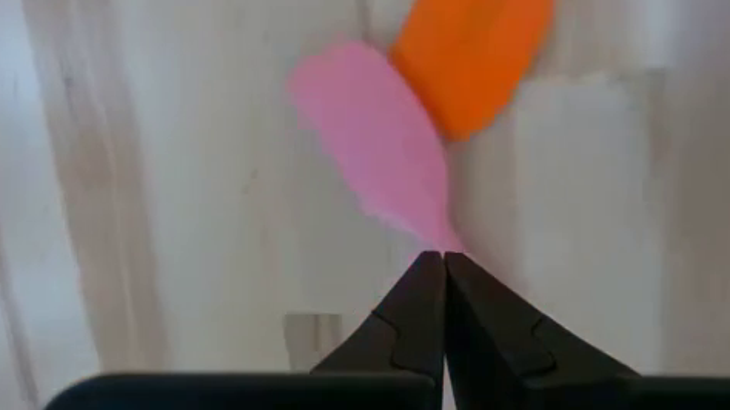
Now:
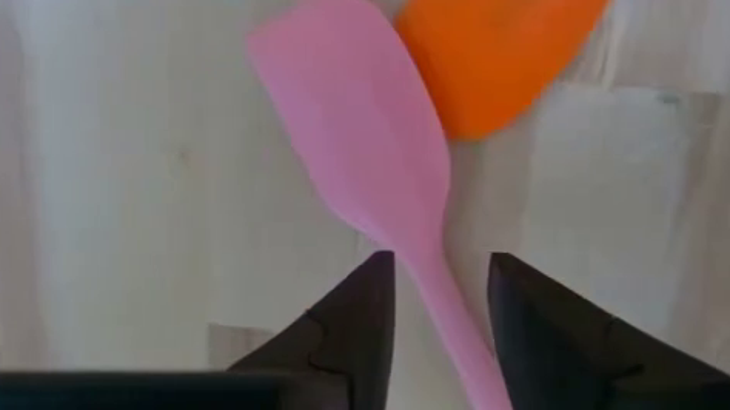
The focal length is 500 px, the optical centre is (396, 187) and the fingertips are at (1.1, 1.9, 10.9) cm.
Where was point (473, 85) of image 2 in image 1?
[456, 94]
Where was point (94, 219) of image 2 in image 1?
[194, 240]
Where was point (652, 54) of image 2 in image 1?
[598, 46]
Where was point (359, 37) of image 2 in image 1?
[362, 71]
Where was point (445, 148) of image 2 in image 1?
[442, 152]
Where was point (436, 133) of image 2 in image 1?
[433, 142]
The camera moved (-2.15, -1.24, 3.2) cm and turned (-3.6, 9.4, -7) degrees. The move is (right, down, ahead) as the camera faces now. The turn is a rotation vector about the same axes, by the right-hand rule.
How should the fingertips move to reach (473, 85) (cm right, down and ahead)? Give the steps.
Match in image 1: (456, 94)
Lens distortion: small
Corrected for the turn = (456, 94) rotated by (3.6, -9.4, 7) degrees = (387, 65)
Parallax in x = 387 - 473 = -86 px
Pixels from centre = 387 - 396 = -9 px
Depth = (focal length · move right - pixels from centre · move ahead) / parallax = (500 · (-2.15) - (-9) · 3.2) / (-86) = (-1075 - (-28.8)) / (-86) = -1046.2 / (-86) = 12.2 cm
Right of the camera = (x - centre x) · depth / focal length = (473 - 396) · 12.2 / 500 = 1.9 cm
Down from the camera = (y - centre y) · depth / focal length = (85 - 187) · 12.2 / 500 = -2.5 cm
Offset = (right, down, depth) - fingertips = (1.9, -2.5, 12.2) - (1.1, 1.9, 10.9) = (0.8, -4.4, 1.3) cm
If I closed now, would that point be between the fingertips? no
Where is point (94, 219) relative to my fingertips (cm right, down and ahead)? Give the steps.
Match in image 1: (194, 240)
Lens distortion: small
Corrected for the turn = (194, 240) rotated by (3.6, -9.4, 7) degrees = (88, 179)
Parallax in y = 179 - 219 = -40 px
Pixels from centre = 179 - 187 = -8 px
Depth = (focal length · move down - pixels from centre · move ahead) / parallax = (500 · (-1.24) - (-8) · 3.2) / (-40) = (-620 - (-25.6)) / (-40) = -594.4 / (-40) = 14.9 cm
Right of the camera = (x - centre x) · depth / focal length = (94 - 396) · 14.9 / 500 = -9.0 cm
Down from the camera = (y - centre y) · depth / focal length = (219 - 187) · 14.9 / 500 = 1.0 cm
Offset = (right, down, depth) - fingertips = (-9.0, 1.0, 14.9) - (1.1, 1.9, 10.9) = (-10.1, -0.9, 4.0) cm
If I closed now, would that point be between the fingertips? no
